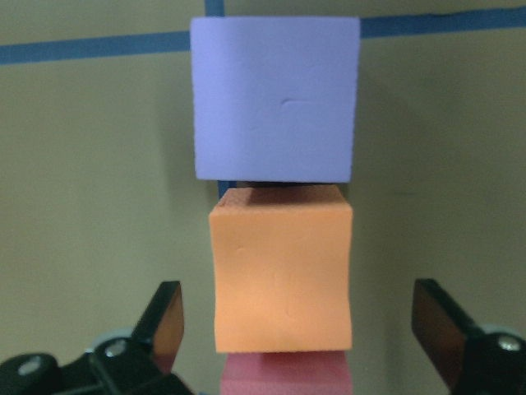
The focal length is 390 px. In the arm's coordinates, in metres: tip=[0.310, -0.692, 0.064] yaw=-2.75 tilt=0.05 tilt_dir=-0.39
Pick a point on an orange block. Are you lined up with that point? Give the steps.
Orange block: pixel (280, 271)
Spot straight below the gripper: (297, 289)
Gap right in the image ≈ -0.006 m
Gap up in the image ≈ 0.009 m
Image right, in the arm's axes = (cos(yaw), sin(yaw)) = (cos(-2.75), sin(-2.75)) = (-0.924, -0.382)
Image up, in the arm's axes = (-sin(yaw), cos(yaw)) = (0.382, -0.924)
Move = gap right · image right + gap up · image up = -0.006 · (-0.924, -0.382) + 0.009 · (0.382, -0.924) = (0.009, -0.006) m
Goal = tip + move = (0.310, -0.692) + (0.009, -0.006) = (0.319, -0.698) m
Length of the move = √(0.009² + (-0.006)²) = 0.011 m
Lined up (within 0.02 m)? 0.011 < 0.02, so yes
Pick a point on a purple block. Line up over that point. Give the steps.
Purple block: pixel (276, 99)
Spot straight below the gripper: (297, 289)
Gap right in the image ≈ -0.006 m
Gap up in the image ≈ 0.076 m
Image right, in the arm's axes = (cos(yaw), sin(yaw)) = (cos(-2.75), sin(-2.75)) = (-0.924, -0.382)
Image up, in the arm's axes = (-sin(yaw), cos(yaw)) = (0.382, -0.924)
Move = gap right · image right + gap up · image up = -0.006 · (-0.924, -0.382) + 0.076 · (0.382, -0.924) = (0.035, -0.068) m
Goal = tip + move = (0.310, -0.692) + (0.035, -0.068) = (0.345, -0.760) m
Length of the move = √(0.035² + (-0.068)²) = 0.076 m
Lined up already (within 0.02 m)? 0.076 ≥ 0.02, so no
